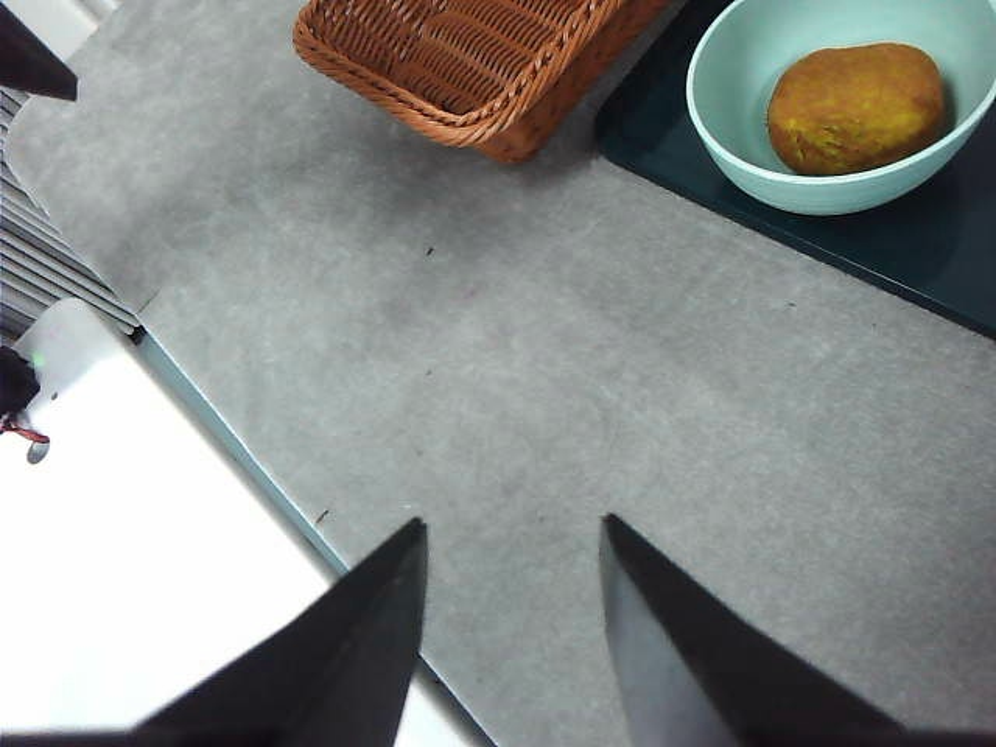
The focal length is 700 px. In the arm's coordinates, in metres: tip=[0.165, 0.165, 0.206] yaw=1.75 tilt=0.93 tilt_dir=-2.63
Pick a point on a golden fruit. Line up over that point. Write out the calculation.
Golden fruit: pixel (856, 105)
Going straight down, the gripper lands at: (695, 655)
Gap right in the image ≈ 0.096 m
Gap up in the image ≈ 0.201 m
Image right, in the arm's axes = (cos(yaw), sin(yaw)) = (cos(1.75), sin(1.75)) = (-0.178, 0.984)
Image up, in the arm's axes = (-sin(yaw), cos(yaw)) = (-0.984, -0.178)
Move = gap right × image right + gap up × image up = 0.096 × (-0.178, 0.984) + 0.201 × (-0.984, -0.178) = (-0.215, 0.059) m
Target = tip + move = (0.165, 0.165) + (-0.215, 0.059) = (-0.050, 0.224) m
Length of the move = √((-0.215)² + 0.059²) = 0.223 m
Lined up already (within 0.02 m)? 0.223 ≥ 0.02, so no
